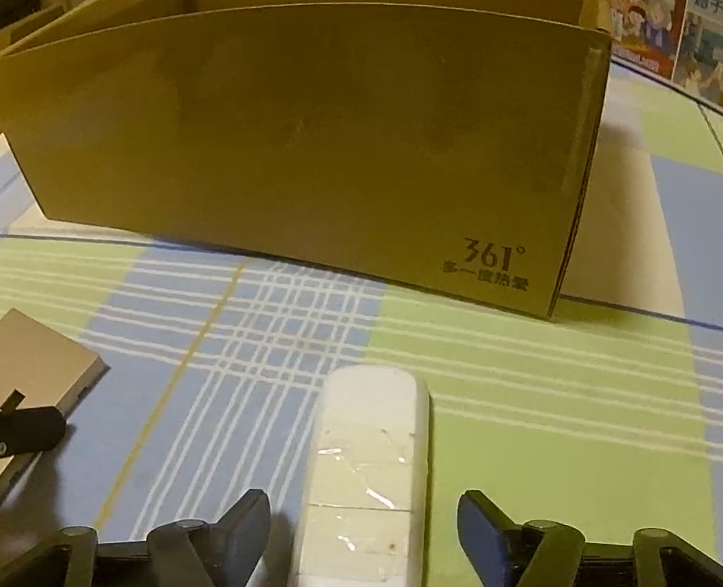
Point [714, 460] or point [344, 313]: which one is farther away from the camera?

point [344, 313]

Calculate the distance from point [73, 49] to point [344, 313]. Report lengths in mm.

185 mm

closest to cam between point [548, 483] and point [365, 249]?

point [548, 483]

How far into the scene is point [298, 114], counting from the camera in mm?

190 mm

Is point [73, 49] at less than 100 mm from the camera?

nope

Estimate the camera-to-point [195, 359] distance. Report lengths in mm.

215 mm

